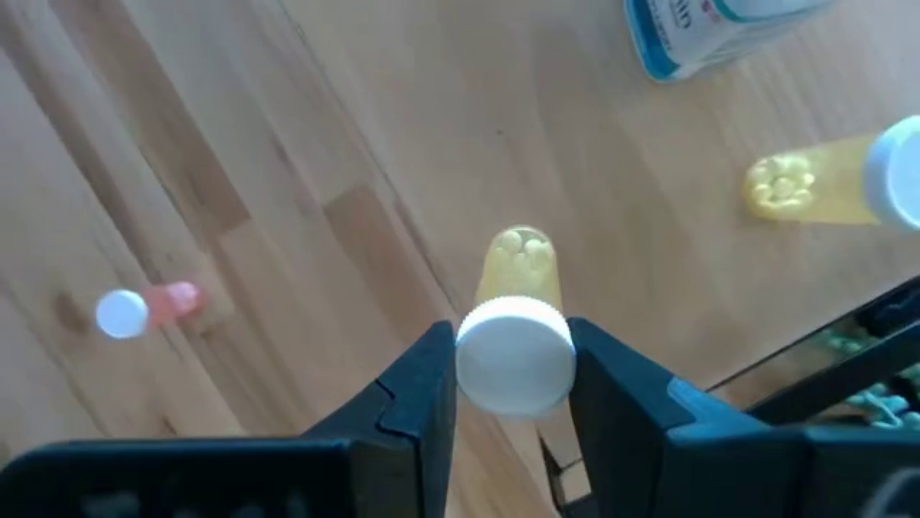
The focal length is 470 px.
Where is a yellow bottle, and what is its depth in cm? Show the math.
Pixel: (515, 350)
Edge pixels: (463, 321), (565, 321)
Apparent size = 565 − 463 = 102 px
True size ≈ 2.1 cm
Distance = focal length × true size ÷ apparent size = 470 × 2.1 ÷ 102 = 9.7 cm
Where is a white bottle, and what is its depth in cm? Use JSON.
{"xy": [692, 33], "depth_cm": 12.2}
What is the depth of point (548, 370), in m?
0.09
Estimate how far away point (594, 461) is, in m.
0.08
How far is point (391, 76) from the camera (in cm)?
16.0
